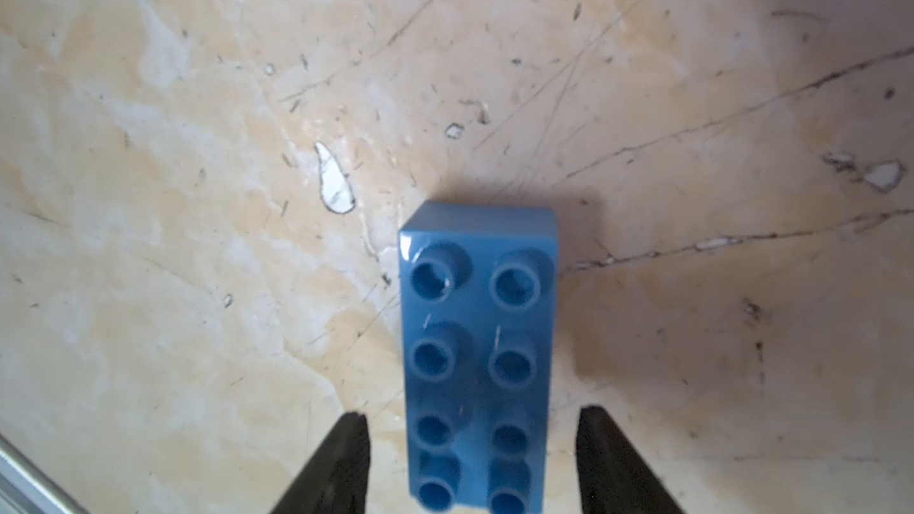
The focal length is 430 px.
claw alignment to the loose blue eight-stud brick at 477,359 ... Right: 0.1 inches, then up: 0.8 inches.
